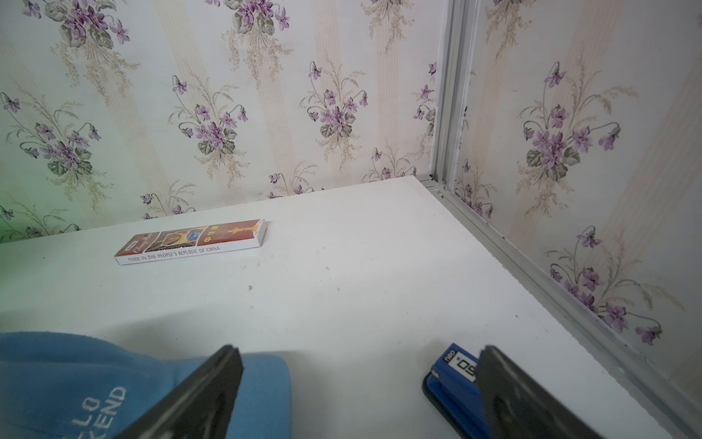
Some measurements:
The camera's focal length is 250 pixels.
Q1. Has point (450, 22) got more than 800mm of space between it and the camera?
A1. No

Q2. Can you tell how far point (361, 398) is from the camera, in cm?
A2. ~19cm

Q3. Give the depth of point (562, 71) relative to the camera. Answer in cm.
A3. ~29cm

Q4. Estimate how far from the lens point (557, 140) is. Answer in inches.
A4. ~12in

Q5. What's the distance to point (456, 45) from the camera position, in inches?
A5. ~17in

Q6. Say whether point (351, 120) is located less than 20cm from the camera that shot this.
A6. No

